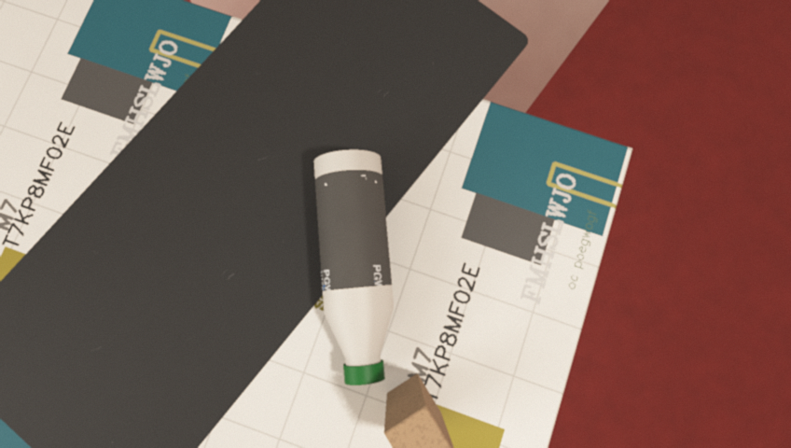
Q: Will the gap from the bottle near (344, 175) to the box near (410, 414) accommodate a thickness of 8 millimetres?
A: yes
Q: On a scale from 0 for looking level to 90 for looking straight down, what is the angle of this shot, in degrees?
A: 82
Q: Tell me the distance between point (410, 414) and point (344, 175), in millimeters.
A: 166
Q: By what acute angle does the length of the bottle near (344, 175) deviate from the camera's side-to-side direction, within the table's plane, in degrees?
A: 85
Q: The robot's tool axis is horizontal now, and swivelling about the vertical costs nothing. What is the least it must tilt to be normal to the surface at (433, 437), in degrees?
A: 90
